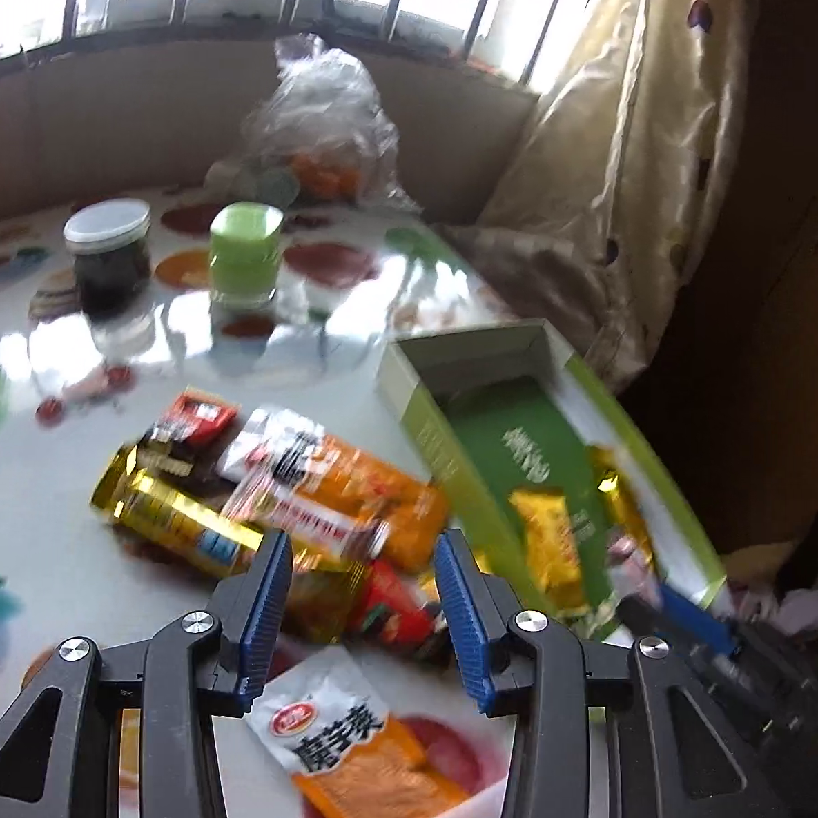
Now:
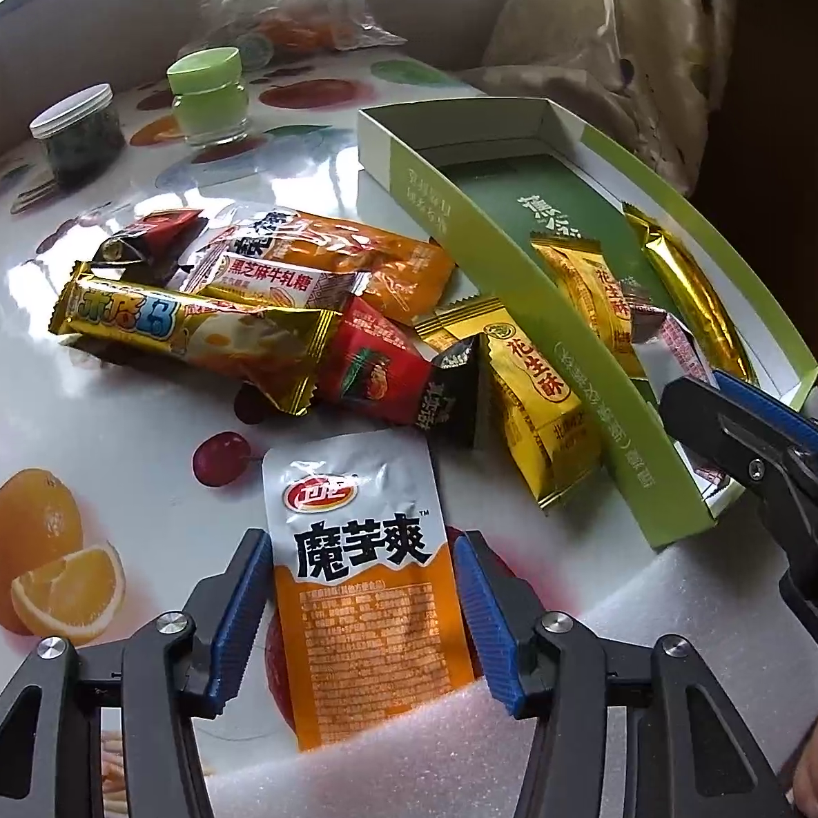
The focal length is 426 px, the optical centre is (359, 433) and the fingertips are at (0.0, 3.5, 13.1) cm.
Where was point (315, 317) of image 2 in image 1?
[349, 574]
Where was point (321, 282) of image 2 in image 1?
[352, 537]
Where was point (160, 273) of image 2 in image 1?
[200, 474]
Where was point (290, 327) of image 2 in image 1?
[331, 580]
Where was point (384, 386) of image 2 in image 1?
[394, 633]
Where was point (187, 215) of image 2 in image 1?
[225, 413]
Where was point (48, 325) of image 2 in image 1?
[92, 497]
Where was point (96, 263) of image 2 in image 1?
[142, 450]
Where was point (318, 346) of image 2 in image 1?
[349, 598]
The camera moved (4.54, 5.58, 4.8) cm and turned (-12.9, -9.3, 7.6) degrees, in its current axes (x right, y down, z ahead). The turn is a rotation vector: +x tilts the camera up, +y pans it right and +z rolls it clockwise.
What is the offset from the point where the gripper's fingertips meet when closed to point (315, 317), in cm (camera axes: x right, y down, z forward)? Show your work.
Match in image 1: (349, 574)
Lens distortion: small
With the camera's turn undone = (349, 574) rotated by (12.9, 9.3, -7.6) degrees = (429, 470)
Parallax in y = 470 - 317 = 153 px
Pixels from centre = 470 - 433 = 37 px
Depth = (focal length * move down - pixels from centre * move ahead) / parallax = (426 * 5.58 - 37 * 4.8) / 153 = (2377.08 - 177.6) / 153 = 2199.48 / 153 = 14.4 cm
Right of the camera: about -1.5 cm
Down from the camera: about -4.1 cm
Offset = (right, down, depth) - fingertips = (-1.5, -4.1, 14.4) - (0.0, 3.5, 13.1) = (-1.5, -7.6, 1.3) cm
Would the fingertips close on that exact spot? no
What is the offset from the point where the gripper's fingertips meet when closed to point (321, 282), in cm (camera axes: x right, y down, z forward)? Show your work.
Match in image 1: (352, 537)
Lens distortion: small
With the camera's turn undone = (352, 537) rotated by (12.9, 9.3, -7.6) degrees = (428, 435)
Parallax in y = 435 - 282 = 153 px
Pixels from centre = 435 - 433 = 2 px
Depth = (focal length * move down - pixels from centre * move ahead) / parallax = (426 * 5.58 - 2 * 4.8) / 153 = (2377.08 - 9.6) / 153 = 2367.48 / 153 = 15.5 cm
Right of the camera: about -1.4 cm
Down from the camera: about -5.8 cm
Offset = (right, down, depth) - fingertips = (-1.4, -5.8, 15.5) - (0.0, 3.5, 13.1) = (-1.4, -9.3, 2.4) cm
Would the fingertips close on that exact spot? no
